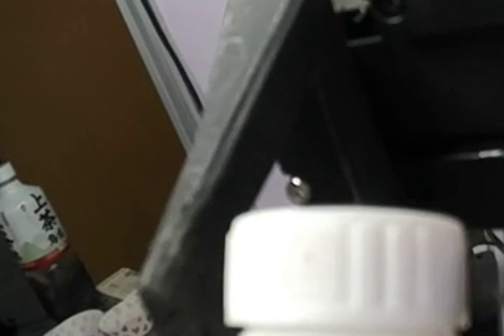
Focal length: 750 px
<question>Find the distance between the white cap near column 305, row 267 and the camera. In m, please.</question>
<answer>The white cap near column 305, row 267 sits about 0.078 metres away.</answer>
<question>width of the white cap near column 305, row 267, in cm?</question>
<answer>That'd be about 1.3 centimetres.</answer>
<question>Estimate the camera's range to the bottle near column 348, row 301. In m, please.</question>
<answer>I'd estimate 0.077 metres.</answer>
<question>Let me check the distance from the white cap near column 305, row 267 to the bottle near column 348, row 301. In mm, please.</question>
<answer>roughly 6 millimetres</answer>
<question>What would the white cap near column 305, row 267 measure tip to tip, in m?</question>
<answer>Somewhere around 0.028 metres.</answer>
